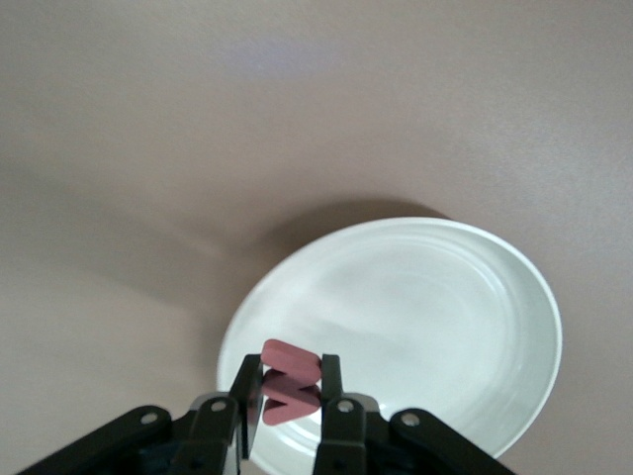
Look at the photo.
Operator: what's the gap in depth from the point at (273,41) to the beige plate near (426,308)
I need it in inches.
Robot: 2.0 in farther.
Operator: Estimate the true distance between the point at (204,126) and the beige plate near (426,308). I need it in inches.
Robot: Best guess: 6.3 in.
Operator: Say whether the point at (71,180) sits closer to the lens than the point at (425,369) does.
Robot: Yes
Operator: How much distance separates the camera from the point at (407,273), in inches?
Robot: Its depth is about 8.6 in.
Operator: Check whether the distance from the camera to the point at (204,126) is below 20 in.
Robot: Yes
